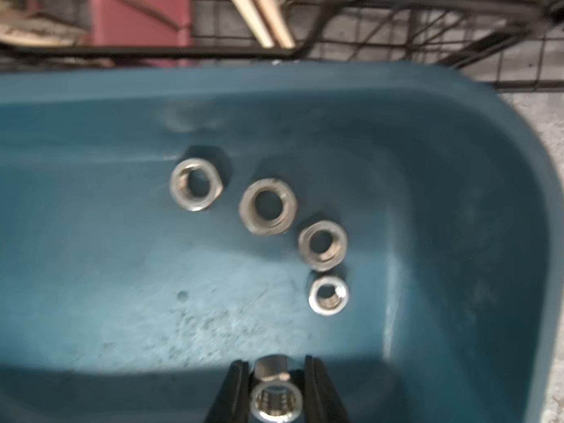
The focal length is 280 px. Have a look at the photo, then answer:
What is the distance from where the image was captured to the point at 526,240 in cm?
7.7

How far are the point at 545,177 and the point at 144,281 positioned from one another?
153 mm

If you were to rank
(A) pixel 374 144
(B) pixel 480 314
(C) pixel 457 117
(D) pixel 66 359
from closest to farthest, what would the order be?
(C) pixel 457 117 → (B) pixel 480 314 → (A) pixel 374 144 → (D) pixel 66 359

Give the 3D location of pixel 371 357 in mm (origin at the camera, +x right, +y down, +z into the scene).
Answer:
(48, 73, 146)

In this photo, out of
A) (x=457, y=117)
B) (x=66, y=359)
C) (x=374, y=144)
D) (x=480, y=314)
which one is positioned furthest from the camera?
(x=66, y=359)

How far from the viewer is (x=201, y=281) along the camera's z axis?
0.135m

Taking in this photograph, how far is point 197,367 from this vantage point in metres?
0.144

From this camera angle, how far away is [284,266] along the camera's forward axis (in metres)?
0.135

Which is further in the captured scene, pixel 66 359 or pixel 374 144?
pixel 66 359

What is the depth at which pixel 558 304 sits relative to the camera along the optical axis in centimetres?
7.4

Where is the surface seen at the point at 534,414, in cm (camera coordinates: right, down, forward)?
(7.4, 5.5, 8.0)

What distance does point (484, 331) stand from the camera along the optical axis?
0.095 m

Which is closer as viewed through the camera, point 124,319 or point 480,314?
point 480,314

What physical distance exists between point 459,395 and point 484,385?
0.016 meters

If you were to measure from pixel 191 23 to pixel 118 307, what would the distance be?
128 millimetres

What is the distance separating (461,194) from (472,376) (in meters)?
0.062

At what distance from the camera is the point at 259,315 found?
5.51 inches

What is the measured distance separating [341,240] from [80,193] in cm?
12.1

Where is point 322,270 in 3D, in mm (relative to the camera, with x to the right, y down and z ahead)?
(19, 26, 130)

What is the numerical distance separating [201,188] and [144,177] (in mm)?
26

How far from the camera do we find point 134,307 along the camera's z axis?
13.7 centimetres

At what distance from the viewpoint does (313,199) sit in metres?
0.129
